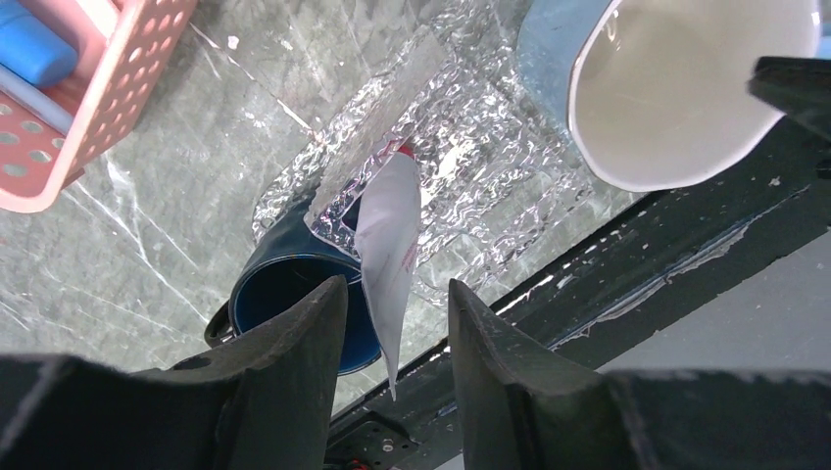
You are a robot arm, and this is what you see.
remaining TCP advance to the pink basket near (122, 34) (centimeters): 7.8
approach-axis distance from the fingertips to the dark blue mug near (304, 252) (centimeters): 4.2
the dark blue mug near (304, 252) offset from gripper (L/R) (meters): 0.047 to the left
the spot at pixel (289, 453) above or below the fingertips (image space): below
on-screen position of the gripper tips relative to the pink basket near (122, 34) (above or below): below
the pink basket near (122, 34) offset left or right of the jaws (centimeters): 10.5 to the left
